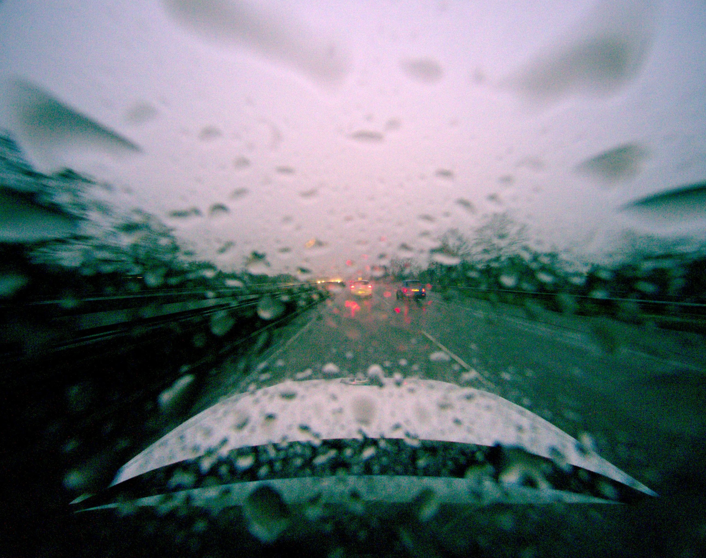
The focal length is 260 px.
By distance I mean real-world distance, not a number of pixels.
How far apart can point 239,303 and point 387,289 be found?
1018 centimetres

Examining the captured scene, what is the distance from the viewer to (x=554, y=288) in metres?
32.0

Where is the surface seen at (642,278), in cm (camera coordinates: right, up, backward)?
(2810, -13, -2605)

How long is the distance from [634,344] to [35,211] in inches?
1174

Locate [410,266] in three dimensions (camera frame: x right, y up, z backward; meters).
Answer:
(3.41, 0.69, -17.07)

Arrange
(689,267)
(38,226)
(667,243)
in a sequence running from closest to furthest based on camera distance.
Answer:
(38,226), (689,267), (667,243)

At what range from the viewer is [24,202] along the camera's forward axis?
1573cm

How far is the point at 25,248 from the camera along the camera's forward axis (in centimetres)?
1626

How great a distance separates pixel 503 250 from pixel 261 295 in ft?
76.5

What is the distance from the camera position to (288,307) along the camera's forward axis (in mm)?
12977

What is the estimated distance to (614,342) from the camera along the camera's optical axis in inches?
243

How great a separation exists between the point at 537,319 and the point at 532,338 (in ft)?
13.8

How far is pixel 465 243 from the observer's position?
3337 cm

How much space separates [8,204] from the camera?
1596cm

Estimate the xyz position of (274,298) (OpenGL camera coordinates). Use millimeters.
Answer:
(-3608, -904, -11475)

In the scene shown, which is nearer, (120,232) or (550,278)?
(120,232)

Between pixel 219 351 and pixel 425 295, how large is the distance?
1348 cm

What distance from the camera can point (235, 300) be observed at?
29.3ft

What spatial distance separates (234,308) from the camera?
8.34 m

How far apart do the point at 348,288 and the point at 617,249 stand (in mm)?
29291

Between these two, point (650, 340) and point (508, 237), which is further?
point (508, 237)

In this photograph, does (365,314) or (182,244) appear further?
(182,244)

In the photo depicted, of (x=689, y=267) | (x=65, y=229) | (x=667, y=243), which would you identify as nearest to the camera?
(x=65, y=229)
